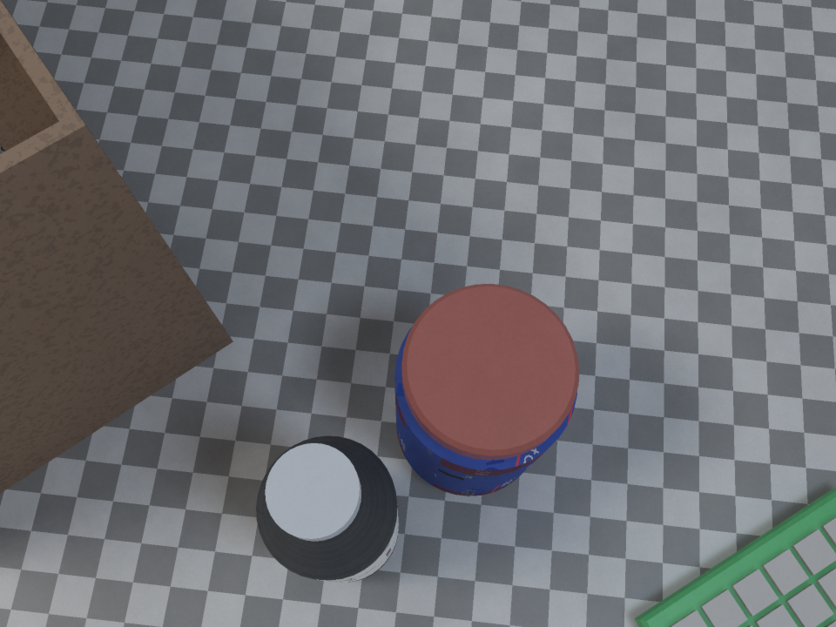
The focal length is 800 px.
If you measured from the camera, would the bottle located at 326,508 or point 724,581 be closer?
the bottle located at 326,508

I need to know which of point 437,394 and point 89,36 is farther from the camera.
point 89,36

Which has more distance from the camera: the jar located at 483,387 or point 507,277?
point 507,277

